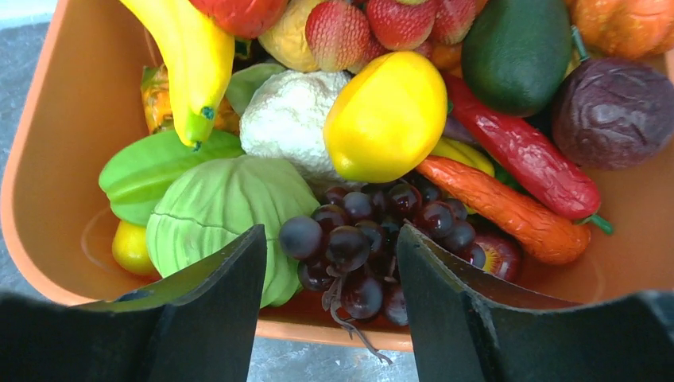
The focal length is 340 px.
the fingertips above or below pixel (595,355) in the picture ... above
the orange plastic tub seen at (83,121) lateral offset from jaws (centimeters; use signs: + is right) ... -17.2
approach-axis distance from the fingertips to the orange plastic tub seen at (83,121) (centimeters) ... 10.4
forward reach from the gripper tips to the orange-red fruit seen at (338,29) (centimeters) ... 9.8
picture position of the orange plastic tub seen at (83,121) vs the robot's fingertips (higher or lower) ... higher
